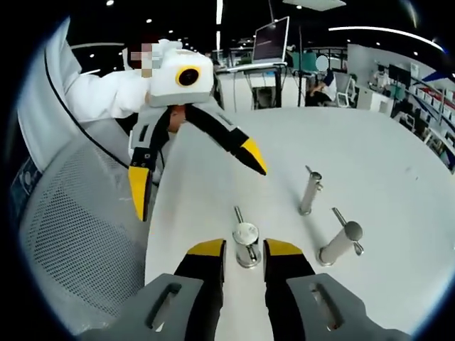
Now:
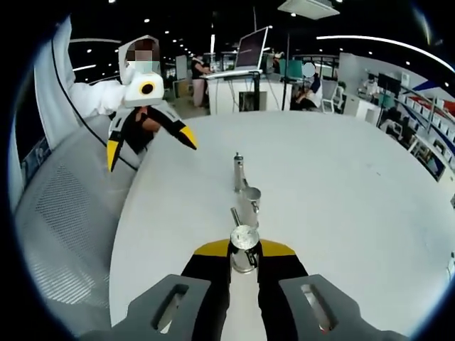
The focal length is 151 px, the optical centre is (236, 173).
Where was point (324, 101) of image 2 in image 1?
[339, 94]
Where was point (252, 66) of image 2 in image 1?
[274, 58]
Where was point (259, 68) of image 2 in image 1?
[283, 60]
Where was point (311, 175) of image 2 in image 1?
[366, 185]
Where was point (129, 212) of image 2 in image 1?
[156, 249]
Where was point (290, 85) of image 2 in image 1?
[304, 79]
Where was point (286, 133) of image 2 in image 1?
[327, 134]
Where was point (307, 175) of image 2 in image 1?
[364, 186]
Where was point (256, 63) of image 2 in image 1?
[278, 55]
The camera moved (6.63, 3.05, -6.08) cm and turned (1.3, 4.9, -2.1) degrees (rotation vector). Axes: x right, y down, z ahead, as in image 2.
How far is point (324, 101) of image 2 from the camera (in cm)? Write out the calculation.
Match in image 1: (339, 94)
Lens distortion: too large to triangulate
Depth ≈ 189.7 cm
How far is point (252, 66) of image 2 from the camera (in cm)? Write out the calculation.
Match in image 1: (274, 58)
Lens distortion: too large to triangulate
Depth ≈ 59.8 cm
